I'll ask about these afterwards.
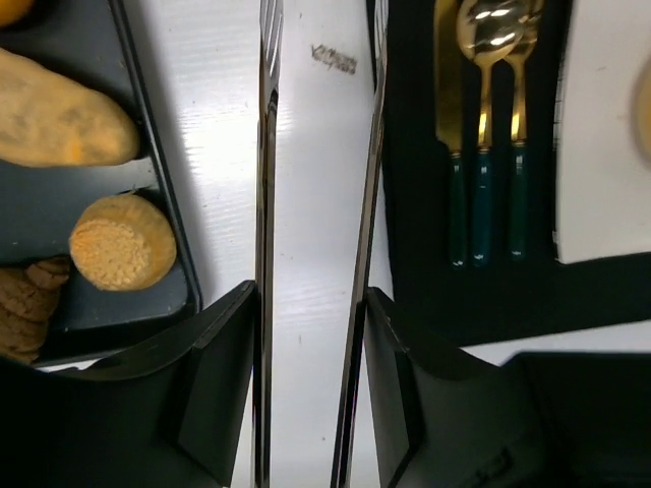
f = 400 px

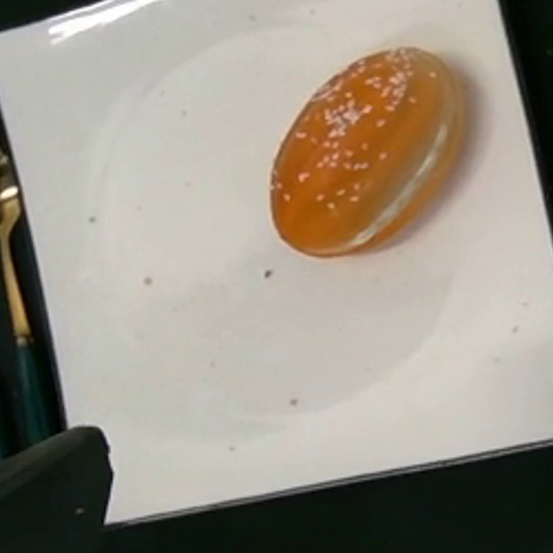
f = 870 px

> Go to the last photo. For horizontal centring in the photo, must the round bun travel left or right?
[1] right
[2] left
[2] left
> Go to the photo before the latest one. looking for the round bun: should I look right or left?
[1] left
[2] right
[1] left
